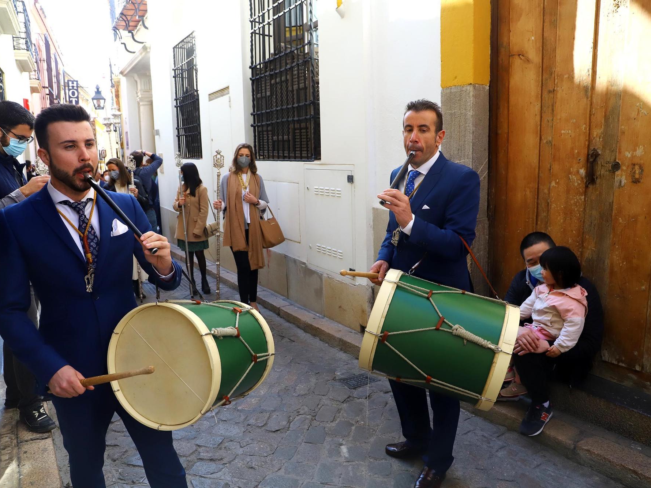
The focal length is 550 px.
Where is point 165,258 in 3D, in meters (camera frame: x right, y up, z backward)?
(-0.60, -0.06, -2.03)

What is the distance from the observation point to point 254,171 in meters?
5.87

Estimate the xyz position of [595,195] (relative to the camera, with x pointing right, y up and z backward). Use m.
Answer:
(1.60, 0.29, -3.26)

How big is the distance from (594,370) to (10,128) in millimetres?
3792

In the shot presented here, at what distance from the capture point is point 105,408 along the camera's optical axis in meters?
2.10

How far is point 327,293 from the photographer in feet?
17.9

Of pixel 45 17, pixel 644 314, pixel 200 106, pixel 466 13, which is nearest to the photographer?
pixel 644 314

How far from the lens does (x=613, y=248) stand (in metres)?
3.19

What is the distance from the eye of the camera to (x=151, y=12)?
11823mm

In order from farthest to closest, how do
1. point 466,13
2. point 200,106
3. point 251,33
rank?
point 200,106 → point 251,33 → point 466,13

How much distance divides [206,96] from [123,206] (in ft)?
22.9

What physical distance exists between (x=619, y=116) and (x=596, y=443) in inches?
70.7

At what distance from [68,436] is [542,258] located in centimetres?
254

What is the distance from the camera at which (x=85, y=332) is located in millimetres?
2013

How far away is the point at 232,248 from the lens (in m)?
5.81

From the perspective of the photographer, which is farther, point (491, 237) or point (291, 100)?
point (291, 100)

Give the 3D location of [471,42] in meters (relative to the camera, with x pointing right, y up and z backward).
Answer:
(0.97, 1.34, -3.63)

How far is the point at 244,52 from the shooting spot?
23.2ft

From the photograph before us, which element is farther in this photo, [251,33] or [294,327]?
[251,33]

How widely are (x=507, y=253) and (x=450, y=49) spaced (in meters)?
1.47

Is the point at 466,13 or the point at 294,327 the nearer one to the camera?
the point at 466,13

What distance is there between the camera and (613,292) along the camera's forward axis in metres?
3.23

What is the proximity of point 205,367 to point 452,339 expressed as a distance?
1001 millimetres
